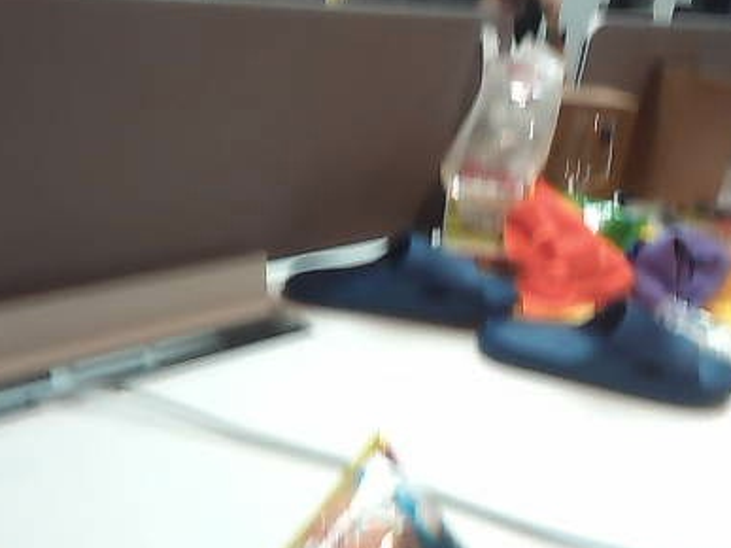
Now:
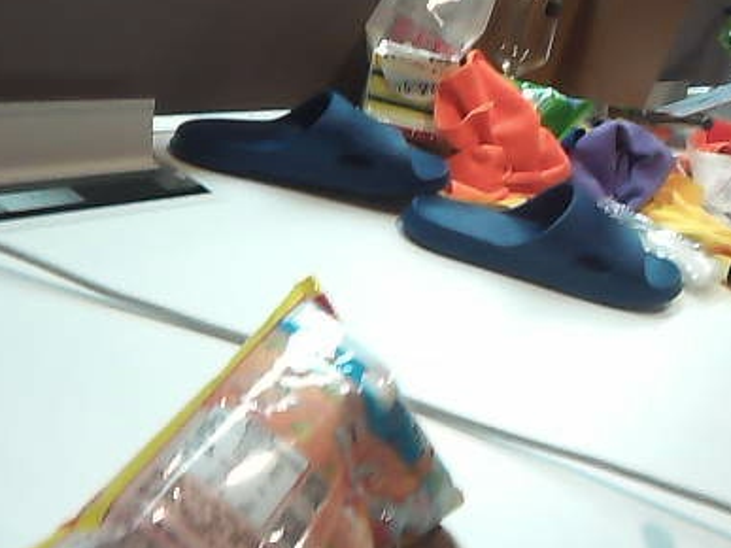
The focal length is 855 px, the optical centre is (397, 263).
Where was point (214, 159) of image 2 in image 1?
[318, 297]
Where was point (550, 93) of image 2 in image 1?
[611, 211]
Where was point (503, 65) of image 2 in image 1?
[568, 181]
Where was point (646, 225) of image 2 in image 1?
[706, 324]
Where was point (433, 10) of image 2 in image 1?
[498, 148]
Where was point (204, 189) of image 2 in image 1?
[311, 325]
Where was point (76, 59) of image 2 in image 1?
[204, 232]
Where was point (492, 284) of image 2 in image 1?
[558, 395]
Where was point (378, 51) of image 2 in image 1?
[452, 189]
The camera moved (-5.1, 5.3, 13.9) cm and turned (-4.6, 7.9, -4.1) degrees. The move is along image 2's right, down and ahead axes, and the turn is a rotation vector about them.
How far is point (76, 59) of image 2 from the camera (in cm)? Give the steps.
In image 1: (204, 232)
Lens distortion: small
Corrected for the turn = (204, 232) rotated by (4.6, -7.9, 4.1) degrees = (79, 141)
Parallax in y = 141 − 59 = 82 px
Pixels from centre = 141 − 263 = -122 px
Depth = (focal length × move down − pixels from centre × move ahead) / parallax = (855 × 5.3 − (-122) × 13.9) / 82 = (4531.5 − (-1695.8)) / 82 = 6227.3 / 82 = 75.9 cm
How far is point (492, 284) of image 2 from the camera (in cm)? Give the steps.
In image 1: (558, 395)
Lens distortion: small
Corrected for the turn = (558, 395) rotated by (4.6, -7.9, 4.1) degrees = (430, 331)
Parallax in x = 430 − 492 = -62 px
Pixels from centre = 430 − 397 = 33 px
Depth = (focal length × move right − pixels from centre × move ahead) / parallax = (855 × (-5.1) − 33 × 13.9) / (-62) = (-4360.5 − 458.7) / (-62) = -4819.2 / (-62) = 77.7 cm
